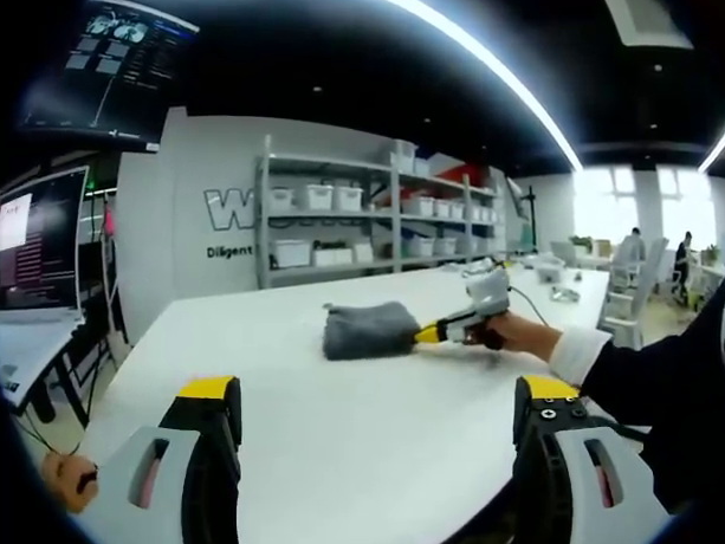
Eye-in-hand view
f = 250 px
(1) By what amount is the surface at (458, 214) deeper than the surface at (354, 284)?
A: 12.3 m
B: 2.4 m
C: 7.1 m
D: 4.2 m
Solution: B
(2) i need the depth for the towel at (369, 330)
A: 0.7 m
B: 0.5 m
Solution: B
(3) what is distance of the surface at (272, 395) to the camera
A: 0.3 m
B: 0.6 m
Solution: A
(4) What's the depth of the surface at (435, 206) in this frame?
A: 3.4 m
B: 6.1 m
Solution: A
